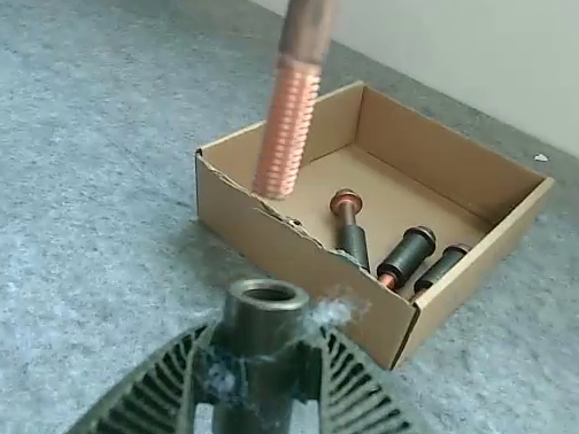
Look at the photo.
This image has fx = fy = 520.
Hey, which is nearer the camera, the black sleeve located at (253, 419) or the surface at (69, 221)? Reply in plain English. Answer: Of the two, the black sleeve located at (253, 419) and the surface at (69, 221), the one nearest the camera is the black sleeve located at (253, 419).
What is the depth value of the surface at (522, 21) in mm? Reply in plain English. Answer: From the lens, the surface at (522, 21) is about 428 mm away.
What's the distance to the surface at (188, 386) from the camera position in mm? Reply in plain English. Answer: The depth at the surface at (188, 386) is 98 mm.
depth of the surface at (287, 266)
Use mm. Reply in plain English. Answer: The z-distance from the camera to the surface at (287, 266) is 273 mm.
